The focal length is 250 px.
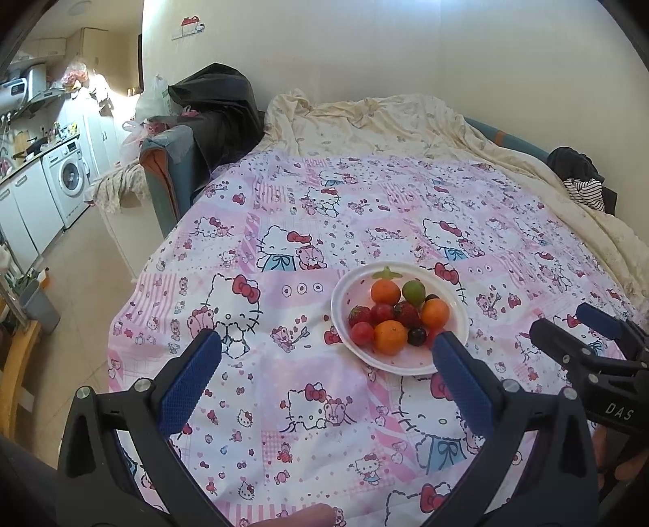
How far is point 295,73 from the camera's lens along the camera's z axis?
1.210 metres

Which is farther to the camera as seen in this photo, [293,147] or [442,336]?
[293,147]

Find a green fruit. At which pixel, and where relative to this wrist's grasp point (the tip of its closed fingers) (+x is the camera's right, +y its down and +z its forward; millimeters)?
(413, 291), offset (119, 7, 193)

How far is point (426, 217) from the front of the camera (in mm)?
530

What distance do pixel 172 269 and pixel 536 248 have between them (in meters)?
0.766

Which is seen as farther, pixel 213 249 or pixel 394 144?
pixel 394 144

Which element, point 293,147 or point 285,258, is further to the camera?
point 293,147

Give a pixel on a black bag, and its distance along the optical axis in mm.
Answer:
[222, 105], 898 mm

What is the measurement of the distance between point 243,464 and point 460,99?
6.225 ft

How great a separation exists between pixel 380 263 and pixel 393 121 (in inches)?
47.89

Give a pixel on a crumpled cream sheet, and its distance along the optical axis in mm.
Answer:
(385,121), 1256 mm

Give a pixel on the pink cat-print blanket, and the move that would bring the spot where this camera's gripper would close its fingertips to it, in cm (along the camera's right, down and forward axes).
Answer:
(283, 405), offset (-4.4, 11.5, 9.4)

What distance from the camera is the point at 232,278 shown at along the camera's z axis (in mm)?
336

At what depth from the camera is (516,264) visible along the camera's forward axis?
0.398 metres

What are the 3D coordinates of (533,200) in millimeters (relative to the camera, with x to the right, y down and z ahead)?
(763, -222, 665)

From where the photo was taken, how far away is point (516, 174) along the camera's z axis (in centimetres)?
76.1

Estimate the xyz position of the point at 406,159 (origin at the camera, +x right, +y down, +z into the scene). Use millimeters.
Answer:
(321, -406, 908)

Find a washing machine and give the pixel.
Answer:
(71, 178)

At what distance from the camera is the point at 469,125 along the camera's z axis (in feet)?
3.800

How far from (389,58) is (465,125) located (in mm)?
669

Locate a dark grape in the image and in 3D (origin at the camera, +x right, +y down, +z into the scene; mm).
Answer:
[416,336], at (119, 101, 304)

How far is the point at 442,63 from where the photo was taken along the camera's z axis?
4.038 ft

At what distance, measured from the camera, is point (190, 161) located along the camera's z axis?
49.2cm
